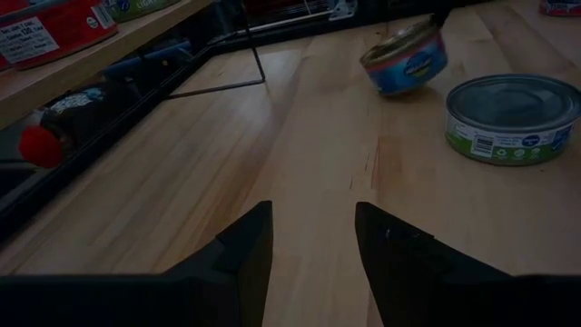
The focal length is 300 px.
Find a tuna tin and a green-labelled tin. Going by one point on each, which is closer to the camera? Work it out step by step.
Tuna tin: at (402, 63), depth ≈ 29.4 cm
Green-labelled tin: at (513, 112), depth ≈ 21.1 cm
Depths: 21.1 < 29.4
Answer: green-labelled tin
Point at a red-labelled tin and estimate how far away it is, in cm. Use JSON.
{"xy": [55, 27], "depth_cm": 20.5}
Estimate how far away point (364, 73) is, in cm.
40.0
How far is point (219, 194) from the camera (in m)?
0.278
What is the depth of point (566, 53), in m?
0.310
